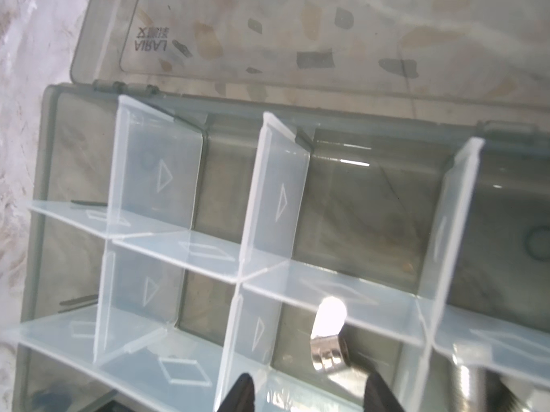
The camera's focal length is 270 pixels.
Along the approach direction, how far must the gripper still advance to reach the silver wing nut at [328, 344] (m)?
0.04 metres

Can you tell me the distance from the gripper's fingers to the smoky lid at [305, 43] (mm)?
164 millimetres

